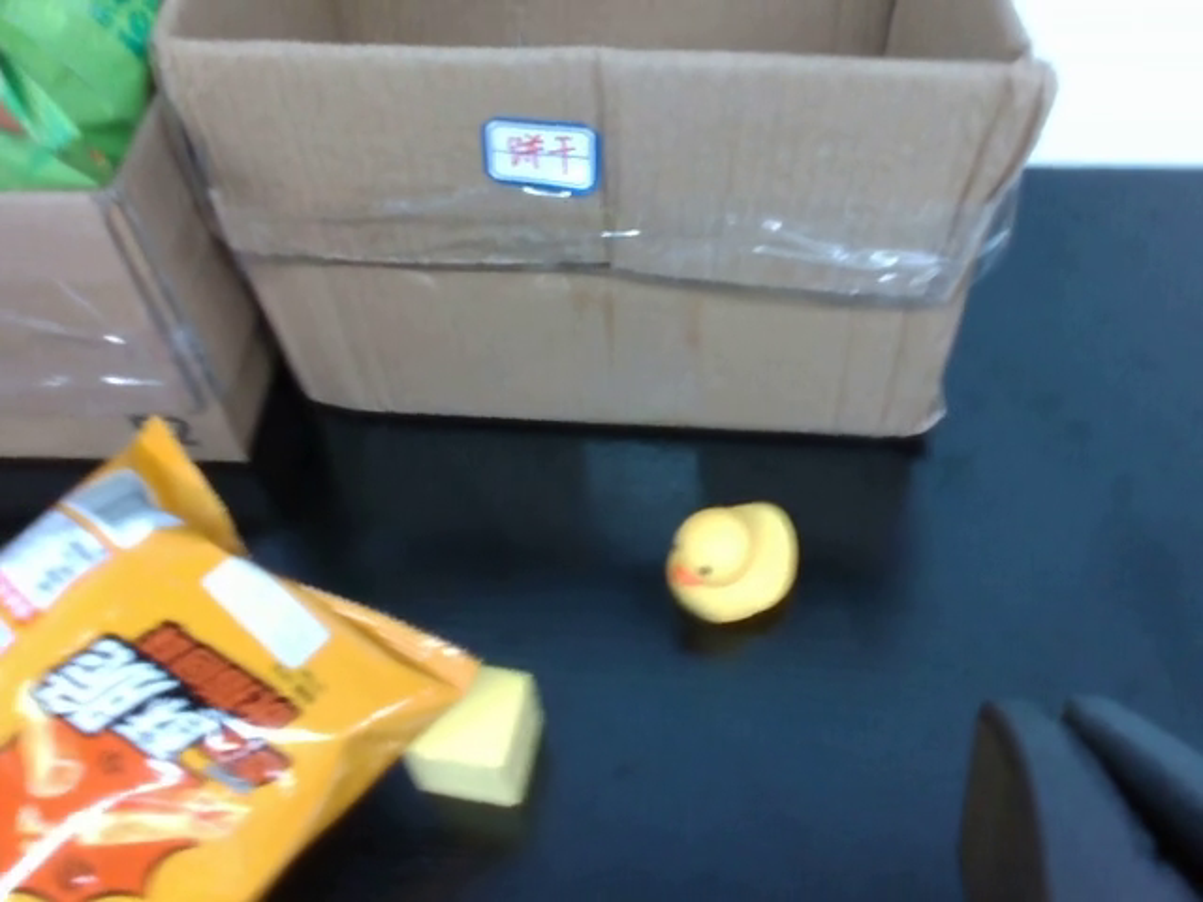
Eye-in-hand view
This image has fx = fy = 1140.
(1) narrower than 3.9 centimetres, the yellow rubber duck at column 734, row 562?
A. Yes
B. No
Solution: B
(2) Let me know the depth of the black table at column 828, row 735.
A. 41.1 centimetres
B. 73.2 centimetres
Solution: A
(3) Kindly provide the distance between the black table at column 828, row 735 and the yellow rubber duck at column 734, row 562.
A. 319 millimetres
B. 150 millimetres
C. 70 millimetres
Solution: C
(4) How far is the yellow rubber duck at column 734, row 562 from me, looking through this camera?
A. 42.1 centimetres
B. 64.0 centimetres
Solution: A
